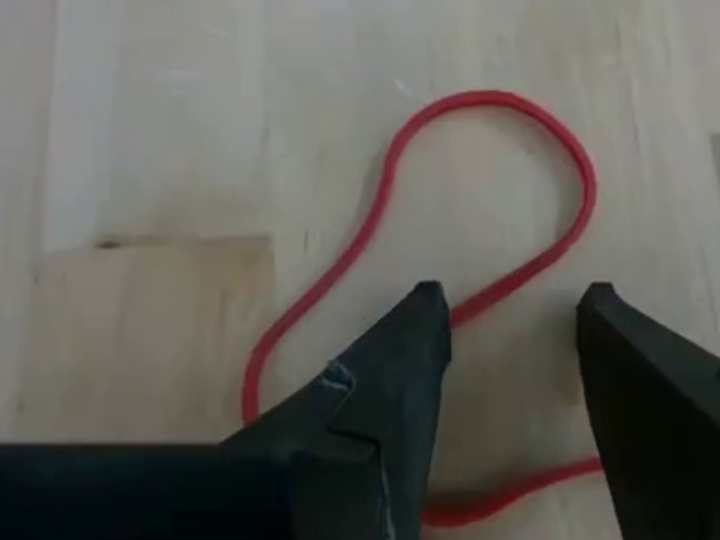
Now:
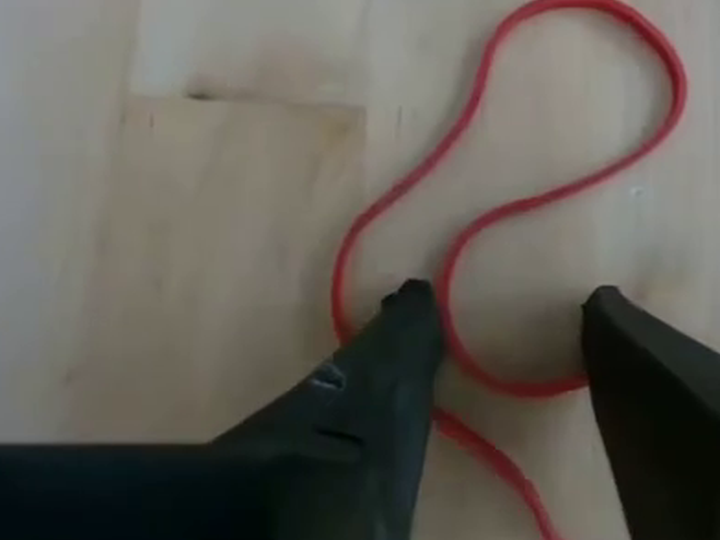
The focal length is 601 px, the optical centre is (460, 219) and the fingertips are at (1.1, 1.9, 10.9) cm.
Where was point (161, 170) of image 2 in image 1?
[79, 321]
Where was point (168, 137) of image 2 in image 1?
[79, 288]
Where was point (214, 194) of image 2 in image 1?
[131, 337]
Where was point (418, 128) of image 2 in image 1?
[327, 243]
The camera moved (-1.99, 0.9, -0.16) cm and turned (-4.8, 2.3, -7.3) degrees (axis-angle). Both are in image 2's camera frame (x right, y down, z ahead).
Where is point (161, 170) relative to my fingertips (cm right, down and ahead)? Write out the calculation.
In image 1: (79, 321)
Lens distortion: small
With the camera's turn undone = (79, 321) rotated by (4.8, -2.3, 7.3) degrees = (40, 220)
Disparity in x = 40 - 161 = -121 px
Pixels from centre = 40 - 460 = -420 px
Depth = (focal length * move right - pixels from centre * move ahead) / disparity = (601 * (-1.99) - (-420) * (-0.16)) / (-121) = (-1195.99 - 67.2) / (-121) = -1263.19 / (-121) = 10.4 cm
Right of the camera = (x - centre x) * depth / focal length = (161 - 460) * 10.4 / 601 = -5.2 cm
Down from the camera = (y - centre y) * depth / focal length = (170 - 219) * 10.4 / 601 = -0.8 cm
From the fingertips = (right, down, depth) - fingertips = (-5.2, -0.8, 10.4) - (1.1, 1.9, 10.9) = (-6.3, -2.7, -0.5) cm
Between the fingers? no
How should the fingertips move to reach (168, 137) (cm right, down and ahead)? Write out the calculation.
In image 1: (79, 288)
Lens distortion: small
With the camera's turn undone = (79, 288) rotated by (4.8, -2.3, 7.3) degrees = (43, 187)
Disparity in x = 43 - 168 = -125 px
Pixels from centre = 43 - 460 = -417 px
Depth = (focal length * move right - pixels from centre * move ahead) / disparity = (601 * (-1.99) - (-417) * (-0.16)) / (-125) = (-1195.99 - 66.72) / (-125) = -1262.71 / (-125) = 10.1 cm
Right of the camera = (x - centre x) * depth / focal length = (168 - 460) * 10.1 / 601 = -4.9 cm
Down from the camera = (y - centre y) * depth / focal length = (137 - 219) * 10.1 / 601 = -1.4 cm
From the fingertips = (right, down, depth) - fingertips = (-4.9, -1.4, 10.1) - (1.1, 1.9, 10.9) = (-6.0, -3.3, -0.8) cm
Between the fingers? no
